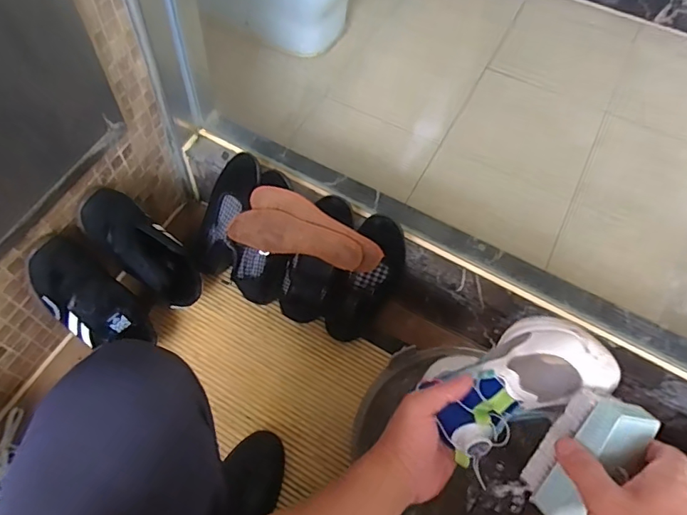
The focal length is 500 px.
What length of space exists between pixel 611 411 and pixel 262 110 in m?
0.946

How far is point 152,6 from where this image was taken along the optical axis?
0.678 metres

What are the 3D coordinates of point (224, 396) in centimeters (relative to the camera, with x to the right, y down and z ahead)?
(-20.2, 23.4, 83.5)

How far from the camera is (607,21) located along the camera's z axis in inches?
55.66

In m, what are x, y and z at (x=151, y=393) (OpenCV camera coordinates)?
(-0.157, 0.111, 0.399)

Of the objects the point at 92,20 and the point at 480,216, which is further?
the point at 480,216

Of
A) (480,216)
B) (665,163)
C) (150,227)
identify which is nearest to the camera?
(150,227)

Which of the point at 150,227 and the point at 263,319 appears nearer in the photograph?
the point at 150,227

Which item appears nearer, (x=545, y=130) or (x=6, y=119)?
(x=6, y=119)

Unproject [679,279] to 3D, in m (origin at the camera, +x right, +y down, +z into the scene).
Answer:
(0.637, 0.040, 1.023)

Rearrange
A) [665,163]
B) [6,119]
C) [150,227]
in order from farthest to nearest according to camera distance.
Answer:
[665,163], [150,227], [6,119]

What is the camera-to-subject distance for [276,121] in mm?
1144

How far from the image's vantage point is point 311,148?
42.94 inches

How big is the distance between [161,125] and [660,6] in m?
1.356

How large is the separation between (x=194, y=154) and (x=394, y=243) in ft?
1.367

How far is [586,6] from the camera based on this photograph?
1426 millimetres

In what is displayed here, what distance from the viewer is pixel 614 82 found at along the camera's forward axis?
4.264 ft

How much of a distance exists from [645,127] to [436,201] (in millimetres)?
565

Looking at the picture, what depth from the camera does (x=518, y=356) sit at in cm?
50.0

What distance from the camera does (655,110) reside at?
1.261 meters

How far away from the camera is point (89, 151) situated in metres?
0.710

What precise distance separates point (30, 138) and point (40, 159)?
0.035m

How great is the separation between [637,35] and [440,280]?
1.060m
